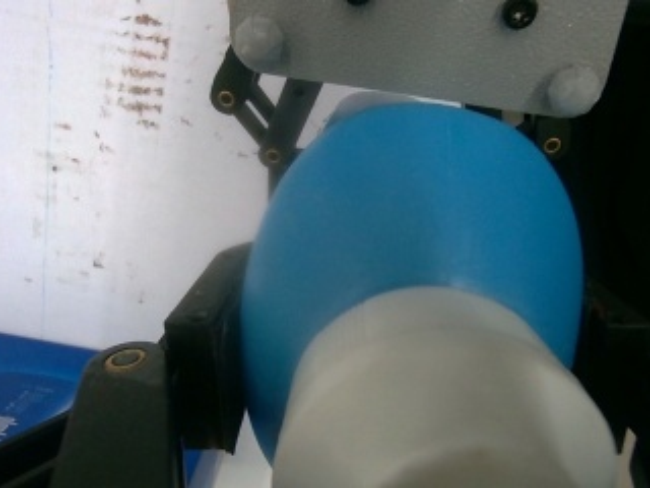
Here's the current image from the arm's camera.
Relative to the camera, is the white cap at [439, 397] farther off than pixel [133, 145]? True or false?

False

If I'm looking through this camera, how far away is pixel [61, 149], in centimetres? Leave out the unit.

32.2

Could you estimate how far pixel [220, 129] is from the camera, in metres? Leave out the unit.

0.315

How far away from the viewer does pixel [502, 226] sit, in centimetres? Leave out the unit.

6.6

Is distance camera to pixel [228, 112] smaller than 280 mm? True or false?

True

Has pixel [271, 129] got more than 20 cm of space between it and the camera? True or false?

False

